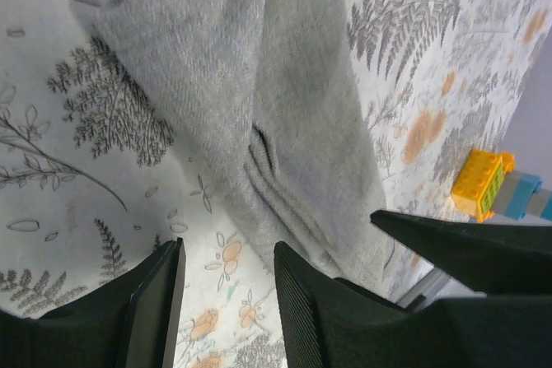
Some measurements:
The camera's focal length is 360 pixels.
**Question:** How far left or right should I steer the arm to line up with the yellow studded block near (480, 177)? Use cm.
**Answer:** Just about 31.2 cm to the right.

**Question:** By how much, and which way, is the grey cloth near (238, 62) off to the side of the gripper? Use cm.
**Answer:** Estimate: 0.5 cm to the right.

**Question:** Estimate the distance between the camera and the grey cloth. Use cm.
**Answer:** Its depth is about 12.4 cm.

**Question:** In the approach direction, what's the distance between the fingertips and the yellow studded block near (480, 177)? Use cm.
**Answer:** About 22.0 cm.

